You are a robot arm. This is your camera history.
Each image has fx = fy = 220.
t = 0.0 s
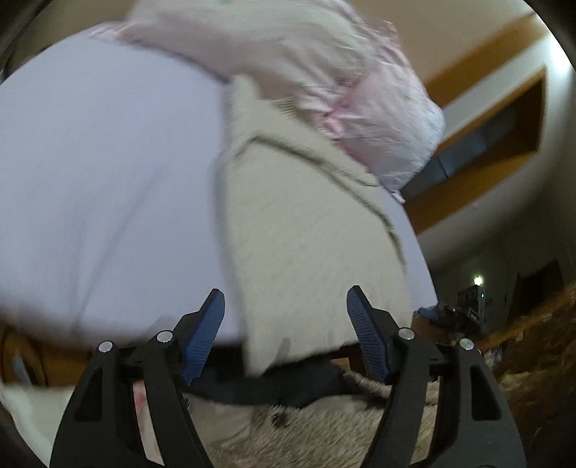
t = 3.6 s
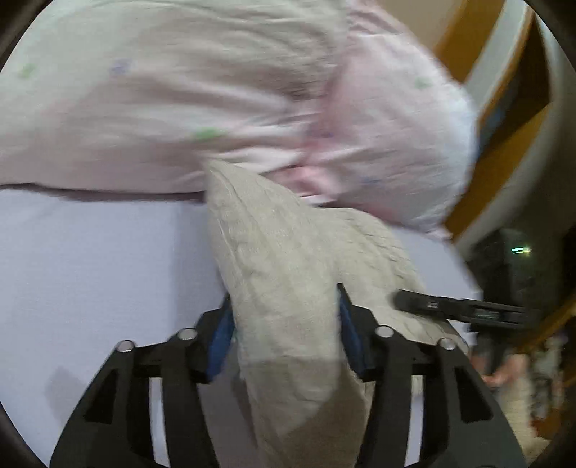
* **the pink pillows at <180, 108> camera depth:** 15 cm
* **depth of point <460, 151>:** 32 cm
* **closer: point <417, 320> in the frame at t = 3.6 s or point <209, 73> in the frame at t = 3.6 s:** Point <209, 73> in the frame at t = 3.6 s
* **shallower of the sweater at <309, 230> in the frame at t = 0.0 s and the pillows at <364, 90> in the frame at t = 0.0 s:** The sweater
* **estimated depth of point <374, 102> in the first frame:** 48 cm
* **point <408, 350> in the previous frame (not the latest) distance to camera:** 6 cm
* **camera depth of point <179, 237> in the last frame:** 19 cm
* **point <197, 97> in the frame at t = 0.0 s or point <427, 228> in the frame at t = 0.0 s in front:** Point <197, 97> in the frame at t = 0.0 s
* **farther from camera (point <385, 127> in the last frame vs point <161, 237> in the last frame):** Point <385, 127> in the last frame
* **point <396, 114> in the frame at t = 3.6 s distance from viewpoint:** 25 cm
